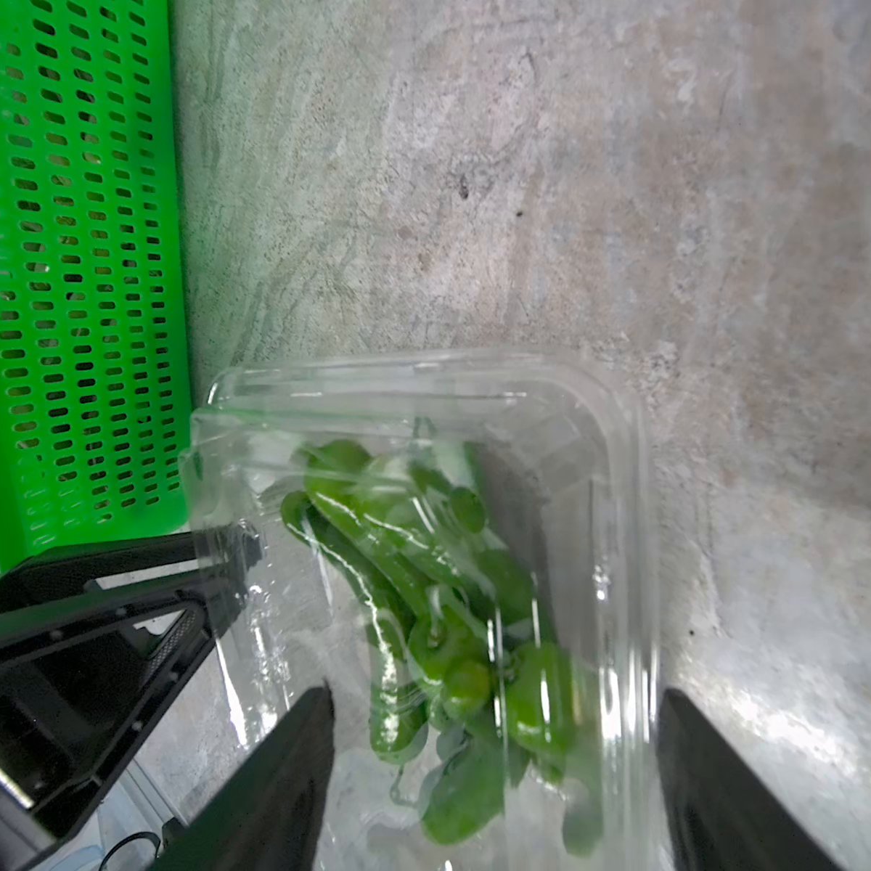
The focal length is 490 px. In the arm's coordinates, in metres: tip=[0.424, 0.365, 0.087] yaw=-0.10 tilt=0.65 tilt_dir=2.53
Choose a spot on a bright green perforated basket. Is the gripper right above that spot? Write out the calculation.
Bright green perforated basket: pixel (24, 226)
Where the gripper would land: (625, 582)
Gap right in the picture ≈ -0.226 m
Gap up in the picture ≈ 0.110 m
Picture right, in the arm's axes = (cos(yaw), sin(yaw)) = (cos(-0.10), sin(-0.10)) = (0.995, -0.100)
Picture up, in the arm's axes = (-sin(yaw), cos(yaw)) = (0.100, 0.995)
Move = gap right × picture right + gap up × picture up = -0.226 × (0.995, -0.100) + 0.110 × (0.100, 0.995) = (-0.214, 0.132) m
New position = tip + move = (0.424, 0.365) + (-0.214, 0.132) = (0.210, 0.497) m
Length of the move = √((-0.214)² + 0.132²) = 0.251 m
Lined up (within 0.02 m)? 0.251 ≥ 0.02, so no
